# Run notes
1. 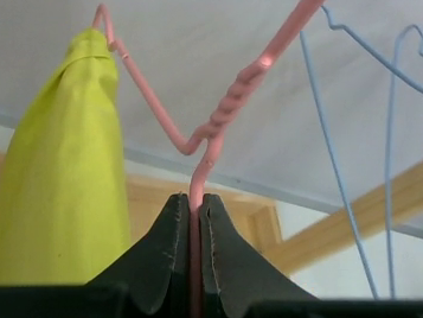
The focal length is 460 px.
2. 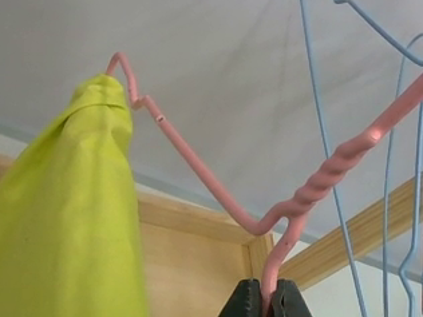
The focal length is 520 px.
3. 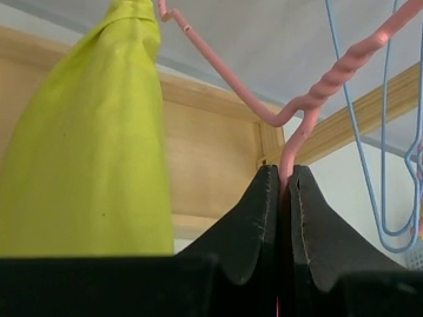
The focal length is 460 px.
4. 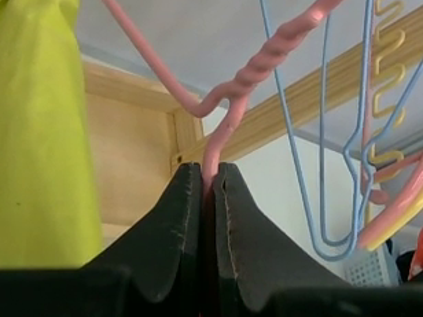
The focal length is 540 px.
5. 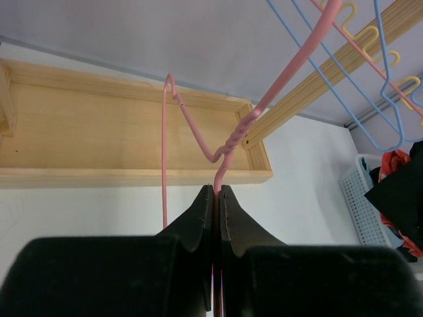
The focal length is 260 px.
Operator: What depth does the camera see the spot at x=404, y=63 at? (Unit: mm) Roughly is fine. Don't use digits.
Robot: Seven hundred seventy-eight millimetres.
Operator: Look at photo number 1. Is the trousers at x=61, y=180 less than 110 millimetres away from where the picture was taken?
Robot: No.
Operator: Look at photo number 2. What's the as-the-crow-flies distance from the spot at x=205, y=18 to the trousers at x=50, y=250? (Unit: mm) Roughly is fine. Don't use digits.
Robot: Four hundred thirty millimetres.
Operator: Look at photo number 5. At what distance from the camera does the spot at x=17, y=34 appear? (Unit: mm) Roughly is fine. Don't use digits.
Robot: Five hundred fifty-eight millimetres.
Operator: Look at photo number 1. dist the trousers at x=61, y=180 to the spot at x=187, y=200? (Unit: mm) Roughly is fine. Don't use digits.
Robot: One hundred thirty-six millimetres.
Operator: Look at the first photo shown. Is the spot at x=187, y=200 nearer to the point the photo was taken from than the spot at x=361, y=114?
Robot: Yes.
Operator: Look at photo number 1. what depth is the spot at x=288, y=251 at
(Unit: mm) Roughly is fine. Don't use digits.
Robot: Seven hundred four millimetres.
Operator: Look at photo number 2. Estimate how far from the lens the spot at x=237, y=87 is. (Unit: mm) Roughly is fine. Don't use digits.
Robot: Seven hundred fifteen millimetres.
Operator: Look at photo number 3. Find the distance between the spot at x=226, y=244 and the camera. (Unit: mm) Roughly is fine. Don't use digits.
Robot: Eighty-five millimetres.
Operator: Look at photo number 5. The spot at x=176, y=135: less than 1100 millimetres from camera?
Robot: Yes.
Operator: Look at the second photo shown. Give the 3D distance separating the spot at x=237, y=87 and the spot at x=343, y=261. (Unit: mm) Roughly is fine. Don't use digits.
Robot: Two hundred sixty-nine millimetres.
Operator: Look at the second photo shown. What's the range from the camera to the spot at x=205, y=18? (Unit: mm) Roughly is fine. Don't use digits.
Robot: Six hundred forty-one millimetres.
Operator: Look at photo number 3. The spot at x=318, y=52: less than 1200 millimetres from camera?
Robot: Yes.
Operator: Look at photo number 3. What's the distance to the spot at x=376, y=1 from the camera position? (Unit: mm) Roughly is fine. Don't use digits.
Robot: Six hundred seventy-seven millimetres.
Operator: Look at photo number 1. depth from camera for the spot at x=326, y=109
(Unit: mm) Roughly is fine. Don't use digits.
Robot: Seven hundred thirty-four millimetres.
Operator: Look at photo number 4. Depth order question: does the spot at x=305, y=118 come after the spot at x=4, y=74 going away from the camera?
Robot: Yes.
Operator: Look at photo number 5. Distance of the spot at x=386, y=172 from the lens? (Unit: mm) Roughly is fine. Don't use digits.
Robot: Six hundred seventy-seven millimetres.
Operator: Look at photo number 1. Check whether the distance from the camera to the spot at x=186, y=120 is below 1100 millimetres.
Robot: Yes.
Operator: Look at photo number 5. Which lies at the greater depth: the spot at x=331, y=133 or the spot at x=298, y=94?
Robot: The spot at x=331, y=133.
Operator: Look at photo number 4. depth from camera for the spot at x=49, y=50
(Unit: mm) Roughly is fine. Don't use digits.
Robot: Two hundred sixty-four millimetres.
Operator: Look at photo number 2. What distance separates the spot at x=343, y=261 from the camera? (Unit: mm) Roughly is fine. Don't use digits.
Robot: Six hundred twenty-five millimetres.
